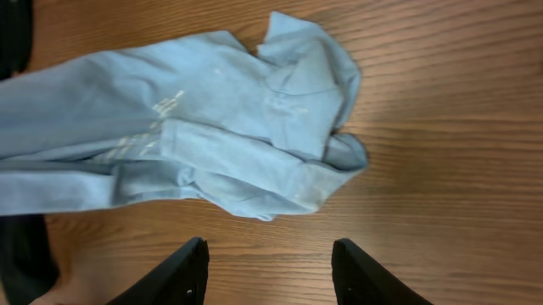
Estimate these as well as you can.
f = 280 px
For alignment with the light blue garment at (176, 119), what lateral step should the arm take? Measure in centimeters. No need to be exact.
12 cm to the left
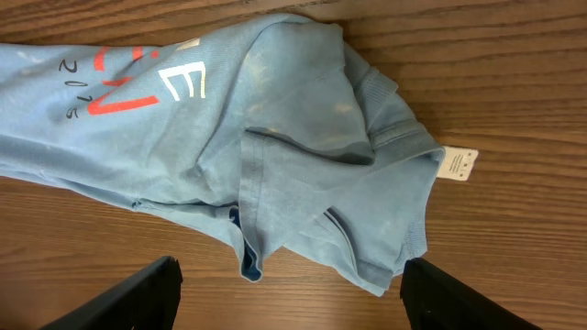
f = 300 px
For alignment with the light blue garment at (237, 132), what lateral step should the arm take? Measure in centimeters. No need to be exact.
4 cm to the left
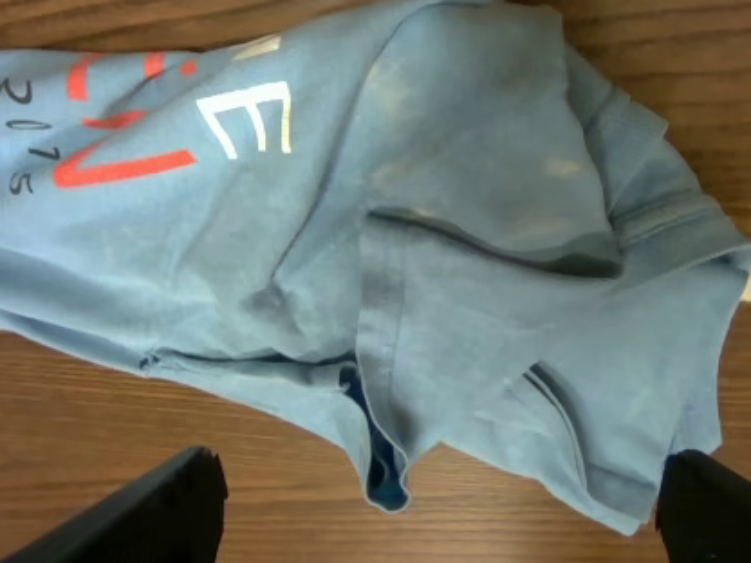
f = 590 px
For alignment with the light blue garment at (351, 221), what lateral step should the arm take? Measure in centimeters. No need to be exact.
3 cm to the left
